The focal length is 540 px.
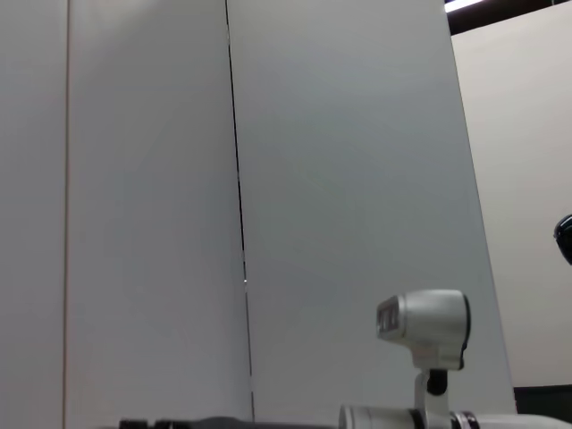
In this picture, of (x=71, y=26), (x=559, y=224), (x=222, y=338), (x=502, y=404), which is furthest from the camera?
(x=559, y=224)

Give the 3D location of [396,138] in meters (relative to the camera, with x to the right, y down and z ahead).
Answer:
(0.188, -0.127, 0.879)

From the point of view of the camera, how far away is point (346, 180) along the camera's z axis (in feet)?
2.956

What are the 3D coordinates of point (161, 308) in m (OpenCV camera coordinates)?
(-0.156, 0.122, 0.720)

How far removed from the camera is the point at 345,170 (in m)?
0.905

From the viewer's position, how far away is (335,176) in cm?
91.0

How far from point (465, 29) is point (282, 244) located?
2.796m

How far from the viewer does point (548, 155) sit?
2.722 metres

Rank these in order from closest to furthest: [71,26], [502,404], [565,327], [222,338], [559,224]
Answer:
[71,26] < [502,404] < [222,338] < [559,224] < [565,327]

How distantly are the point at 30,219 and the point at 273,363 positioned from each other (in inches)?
19.04

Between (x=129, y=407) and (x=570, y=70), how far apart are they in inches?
112.38

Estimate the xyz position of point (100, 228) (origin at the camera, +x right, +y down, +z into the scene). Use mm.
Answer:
(-210, 14, 640)

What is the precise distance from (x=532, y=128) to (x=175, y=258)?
2517 millimetres

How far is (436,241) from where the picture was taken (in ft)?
2.707

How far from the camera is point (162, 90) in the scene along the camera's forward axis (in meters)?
0.811

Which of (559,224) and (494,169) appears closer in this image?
(559,224)

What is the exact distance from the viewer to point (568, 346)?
98.69 inches

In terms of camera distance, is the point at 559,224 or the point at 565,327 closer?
the point at 559,224

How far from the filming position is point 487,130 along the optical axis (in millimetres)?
2861

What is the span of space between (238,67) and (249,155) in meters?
0.179

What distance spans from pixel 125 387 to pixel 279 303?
0.331 m

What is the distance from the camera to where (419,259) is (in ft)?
2.725

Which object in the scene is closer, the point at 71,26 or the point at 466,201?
the point at 71,26
